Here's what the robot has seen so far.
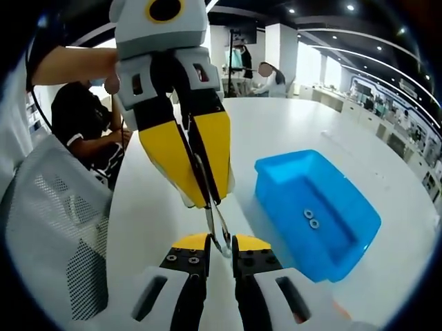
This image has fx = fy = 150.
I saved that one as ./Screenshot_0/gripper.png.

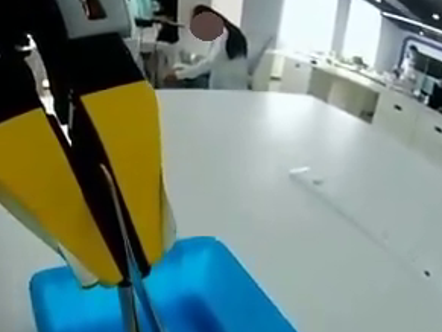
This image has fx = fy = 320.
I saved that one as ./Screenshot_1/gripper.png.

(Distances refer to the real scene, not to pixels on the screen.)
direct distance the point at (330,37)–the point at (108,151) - 5.588 m.
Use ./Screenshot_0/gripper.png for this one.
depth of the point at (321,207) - 0.177 m.
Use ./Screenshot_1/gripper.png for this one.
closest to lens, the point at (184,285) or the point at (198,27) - The point at (184,285).
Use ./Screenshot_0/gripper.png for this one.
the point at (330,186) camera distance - 0.178 m.
